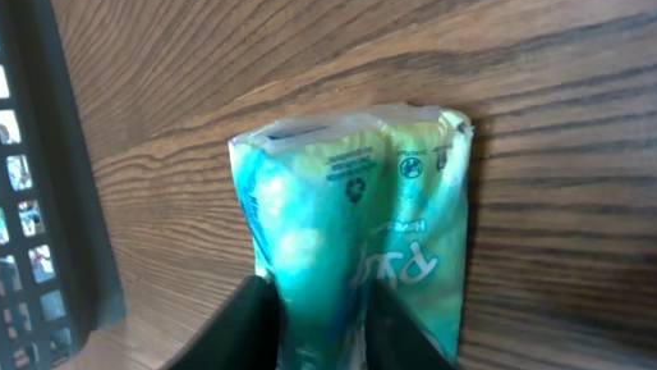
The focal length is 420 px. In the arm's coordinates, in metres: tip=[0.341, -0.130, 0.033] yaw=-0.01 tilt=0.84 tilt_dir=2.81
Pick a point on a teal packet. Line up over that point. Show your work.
Teal packet: at (350, 178)
Spot straight below the gripper: (312, 299)
Gap right in the image ≈ 0.011 m
Gap up in the image ≈ 0.032 m
Image right, in the arm's axes = (cos(yaw), sin(yaw)) = (cos(-0.01), sin(-0.01)) = (1.000, -0.010)
Image up, in the arm's axes = (-sin(yaw), cos(yaw)) = (0.010, 1.000)
Move = gap right × image right + gap up × image up = 0.011 × (1.000, -0.010) + 0.032 × (0.010, 1.000) = (0.011, 0.032) m
Goal = tip + move = (0.341, -0.130) + (0.011, 0.032) = (0.352, -0.098) m
Distance to move = √(0.011² + 0.032²) = 0.034 m
Lined up to begin with (within 0.02 m)? 0.034 ≥ 0.02, so no
